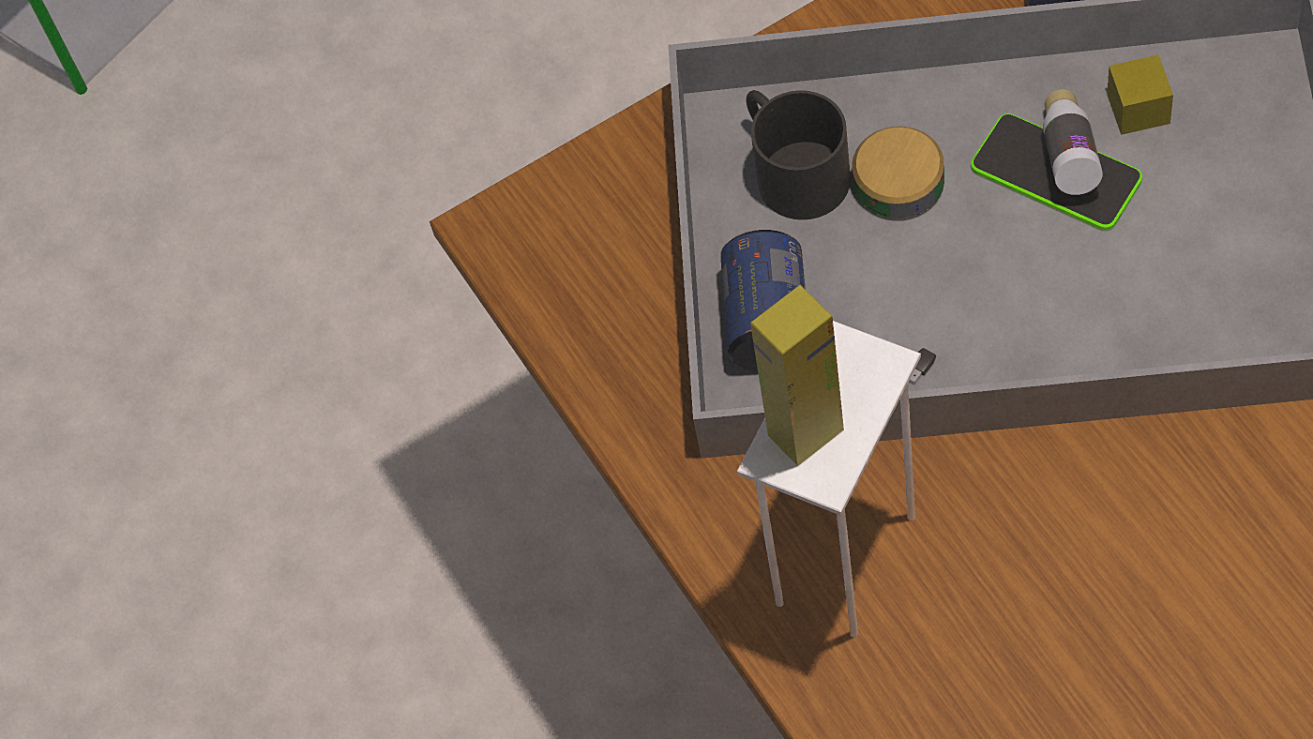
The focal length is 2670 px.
- From where this photo was taken, how far away is the mug @ (799,153) in m?
- about 2.52 metres
- How far is the spot at (1030,411) from me, looking through this camera in m?
- about 2.34 metres
- Range to the spot at (697,348) in m?
- about 2.37 metres
- Does the camera see the box @ (798,374) from a shorter distance than the bottle @ (1070,144)?
- yep
- Depth to the can @ (756,284), please. (Unit: m)
- about 2.38 metres
- Please compute the straight-line distance between the spot at (905,103) and the spot at (901,309). (Unit: m)
- about 0.23 metres
- Which is nearer to the camera, would you say: the spot at (834,433) or the spot at (905,103)?
- the spot at (834,433)
- Is it more than 5 metres from the camera to the spot at (901,309)?
- nope
